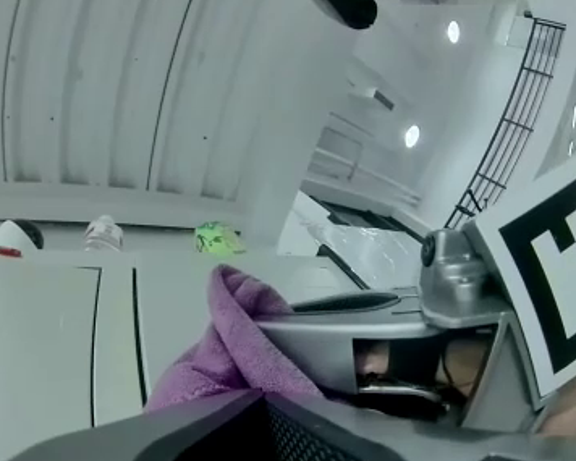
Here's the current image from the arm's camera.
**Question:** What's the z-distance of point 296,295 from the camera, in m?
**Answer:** 0.264 m

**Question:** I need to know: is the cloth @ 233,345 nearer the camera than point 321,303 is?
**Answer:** Yes

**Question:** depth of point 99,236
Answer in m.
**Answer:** 0.302 m

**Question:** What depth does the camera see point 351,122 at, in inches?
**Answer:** 179.7 in

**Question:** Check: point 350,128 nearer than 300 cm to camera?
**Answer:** No

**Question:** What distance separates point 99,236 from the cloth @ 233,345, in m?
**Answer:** 0.319 m

